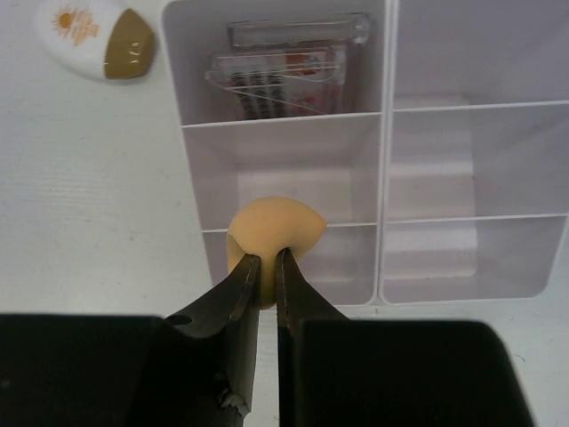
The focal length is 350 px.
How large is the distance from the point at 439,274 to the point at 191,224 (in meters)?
0.196

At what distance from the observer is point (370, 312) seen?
0.270m

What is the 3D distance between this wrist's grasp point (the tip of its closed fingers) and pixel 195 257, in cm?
14.5

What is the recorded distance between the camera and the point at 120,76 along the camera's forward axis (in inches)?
10.57

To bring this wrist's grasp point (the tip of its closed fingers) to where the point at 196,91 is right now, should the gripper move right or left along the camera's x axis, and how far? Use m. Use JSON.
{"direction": "left", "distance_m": 0.037}

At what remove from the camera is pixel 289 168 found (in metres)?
0.270

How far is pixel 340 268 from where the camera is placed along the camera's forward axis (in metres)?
0.268

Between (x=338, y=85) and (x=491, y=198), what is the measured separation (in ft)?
0.467

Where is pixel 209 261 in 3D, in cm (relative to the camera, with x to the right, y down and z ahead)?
(-4.2, 2.4, 19.3)

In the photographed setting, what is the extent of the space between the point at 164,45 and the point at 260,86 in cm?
4.9

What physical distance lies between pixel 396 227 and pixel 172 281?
182 mm

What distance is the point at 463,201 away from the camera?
0.261 metres

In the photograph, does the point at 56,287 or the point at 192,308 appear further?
the point at 56,287

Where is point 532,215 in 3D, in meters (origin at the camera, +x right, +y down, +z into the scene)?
(0.128, -0.002, 0.178)

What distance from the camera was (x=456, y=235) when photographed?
26.2cm

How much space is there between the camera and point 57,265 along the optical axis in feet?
0.937

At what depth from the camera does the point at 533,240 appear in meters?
0.194

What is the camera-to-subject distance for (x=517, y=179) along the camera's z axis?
8.09 inches

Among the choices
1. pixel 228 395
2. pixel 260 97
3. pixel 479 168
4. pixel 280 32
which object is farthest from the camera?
pixel 479 168

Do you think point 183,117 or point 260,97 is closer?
point 183,117

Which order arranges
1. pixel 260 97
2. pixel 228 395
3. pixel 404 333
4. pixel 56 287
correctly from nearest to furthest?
pixel 404 333
pixel 228 395
pixel 260 97
pixel 56 287

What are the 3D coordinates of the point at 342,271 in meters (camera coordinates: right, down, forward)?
(0.044, 0.041, 0.268)

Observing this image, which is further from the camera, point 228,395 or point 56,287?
point 56,287

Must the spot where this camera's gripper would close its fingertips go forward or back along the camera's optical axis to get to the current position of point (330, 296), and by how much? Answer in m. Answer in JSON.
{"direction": "forward", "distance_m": 0.063}

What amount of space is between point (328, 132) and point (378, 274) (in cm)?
8.1

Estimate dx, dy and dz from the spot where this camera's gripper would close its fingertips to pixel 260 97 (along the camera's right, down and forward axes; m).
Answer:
(-0.007, -0.081, 0.034)
